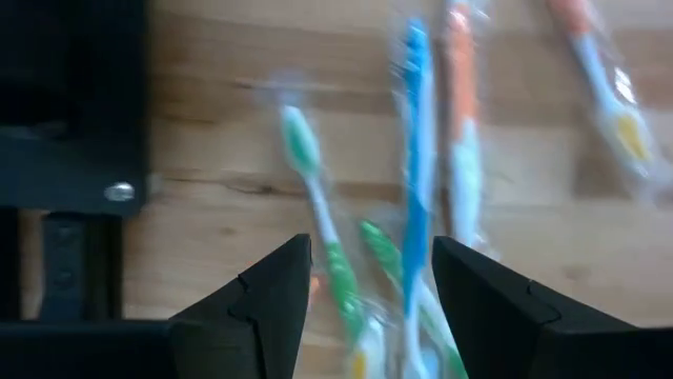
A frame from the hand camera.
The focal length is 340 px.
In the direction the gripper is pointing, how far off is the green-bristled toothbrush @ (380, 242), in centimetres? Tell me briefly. About 4.9 cm, forward only.
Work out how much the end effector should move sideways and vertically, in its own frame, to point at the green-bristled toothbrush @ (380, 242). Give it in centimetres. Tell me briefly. Shift 1.0 cm right and 2.3 cm down.
